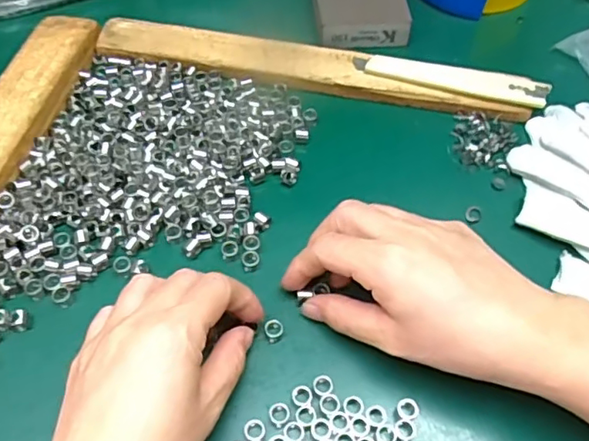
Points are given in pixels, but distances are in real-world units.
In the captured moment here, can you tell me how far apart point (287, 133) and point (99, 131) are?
12.7 cm

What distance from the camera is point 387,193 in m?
0.379

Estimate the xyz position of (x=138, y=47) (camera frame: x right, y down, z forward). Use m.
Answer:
(-0.117, -0.130, 0.428)

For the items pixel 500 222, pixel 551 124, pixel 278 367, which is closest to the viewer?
pixel 278 367

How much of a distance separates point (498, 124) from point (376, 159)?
91mm

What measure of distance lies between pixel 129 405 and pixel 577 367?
19.5 centimetres

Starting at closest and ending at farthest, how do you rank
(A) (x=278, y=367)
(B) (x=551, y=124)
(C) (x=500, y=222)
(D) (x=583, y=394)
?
(D) (x=583, y=394) < (A) (x=278, y=367) < (C) (x=500, y=222) < (B) (x=551, y=124)

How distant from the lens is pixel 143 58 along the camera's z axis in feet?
1.394

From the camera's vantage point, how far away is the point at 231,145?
0.376m

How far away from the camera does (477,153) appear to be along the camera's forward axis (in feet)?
1.281

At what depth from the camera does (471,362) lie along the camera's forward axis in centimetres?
26.4

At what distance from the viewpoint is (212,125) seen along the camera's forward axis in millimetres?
389

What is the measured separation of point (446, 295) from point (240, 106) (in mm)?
209

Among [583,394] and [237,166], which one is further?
[237,166]

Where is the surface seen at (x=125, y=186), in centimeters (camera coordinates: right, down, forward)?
(-10.7, -2.1, 36.2)

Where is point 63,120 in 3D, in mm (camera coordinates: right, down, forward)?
(-159, -69, 392)

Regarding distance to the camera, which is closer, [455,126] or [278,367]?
[278,367]

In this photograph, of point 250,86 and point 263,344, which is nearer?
point 263,344

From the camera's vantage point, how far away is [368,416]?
29.0cm

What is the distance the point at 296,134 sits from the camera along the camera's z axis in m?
0.392

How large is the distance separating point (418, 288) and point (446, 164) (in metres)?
0.148

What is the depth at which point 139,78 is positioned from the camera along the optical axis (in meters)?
0.411
